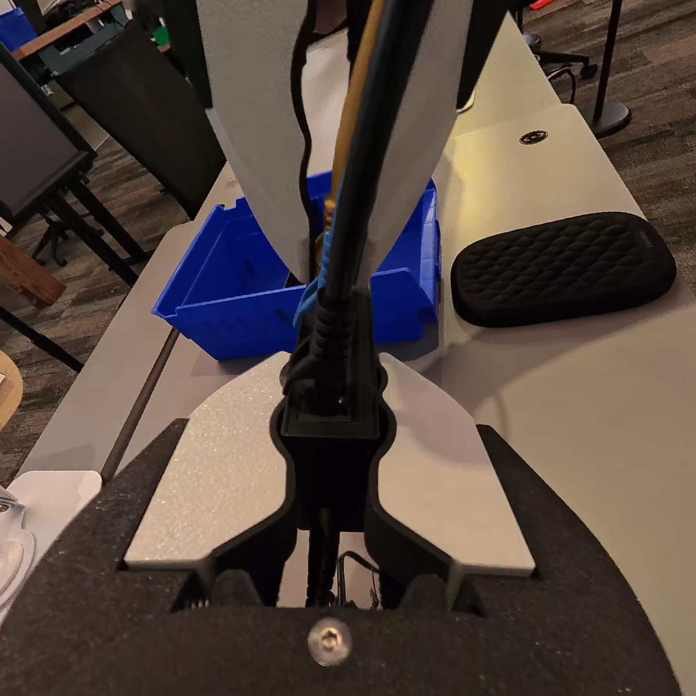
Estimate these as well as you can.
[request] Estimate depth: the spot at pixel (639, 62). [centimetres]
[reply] 199.7 centimetres.
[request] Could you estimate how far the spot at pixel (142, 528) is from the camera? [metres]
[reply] 0.063 metres.
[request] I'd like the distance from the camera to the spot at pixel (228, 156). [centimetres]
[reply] 10.8 centimetres.
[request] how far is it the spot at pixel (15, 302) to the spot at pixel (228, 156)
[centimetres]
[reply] 382.3 centimetres.
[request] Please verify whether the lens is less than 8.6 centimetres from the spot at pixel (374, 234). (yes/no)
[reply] No.
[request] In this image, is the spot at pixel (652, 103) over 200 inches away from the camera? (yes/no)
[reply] No.
